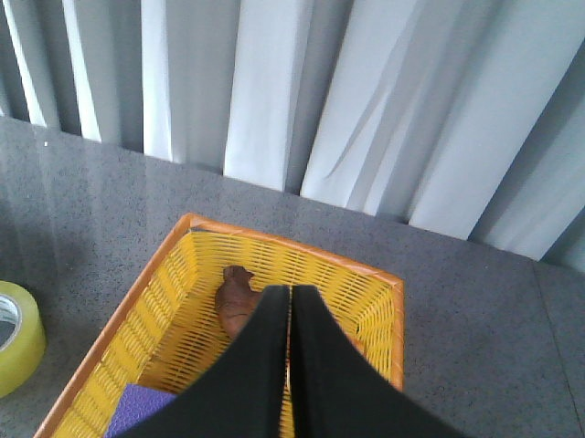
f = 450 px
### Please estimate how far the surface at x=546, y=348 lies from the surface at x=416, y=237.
22.6 centimeters

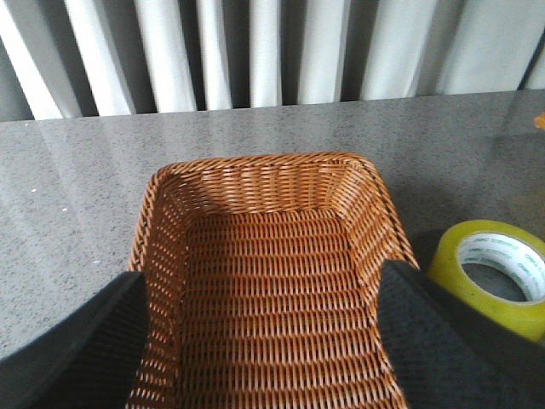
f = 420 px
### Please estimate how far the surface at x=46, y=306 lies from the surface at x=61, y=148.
26.2 centimeters

